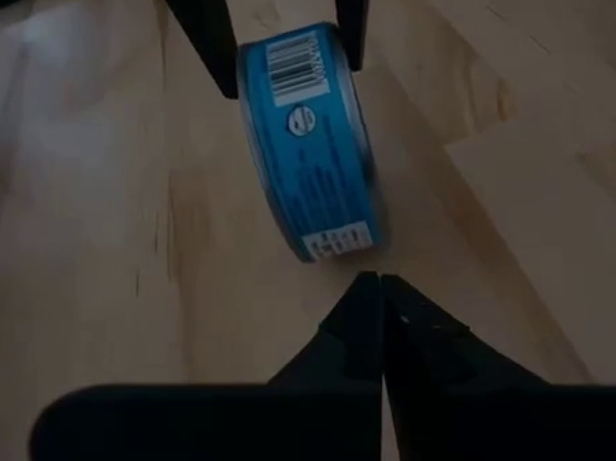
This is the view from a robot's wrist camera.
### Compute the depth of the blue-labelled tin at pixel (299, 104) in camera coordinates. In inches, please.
About 5.1 inches.

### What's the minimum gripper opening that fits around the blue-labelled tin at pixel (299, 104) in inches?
About 1.4 inches.

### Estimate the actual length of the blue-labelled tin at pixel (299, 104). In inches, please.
About 2.9 inches.

